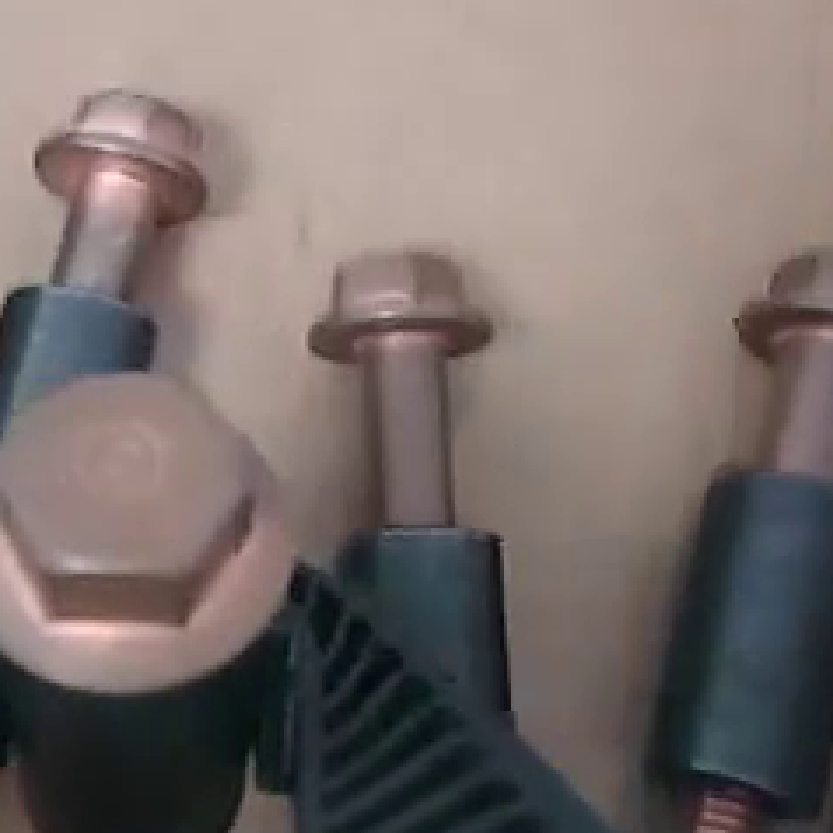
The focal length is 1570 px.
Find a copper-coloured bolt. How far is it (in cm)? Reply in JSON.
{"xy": [120, 162], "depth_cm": 17.5}
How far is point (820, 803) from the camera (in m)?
0.165
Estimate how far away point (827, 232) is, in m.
0.201
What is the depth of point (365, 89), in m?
0.199
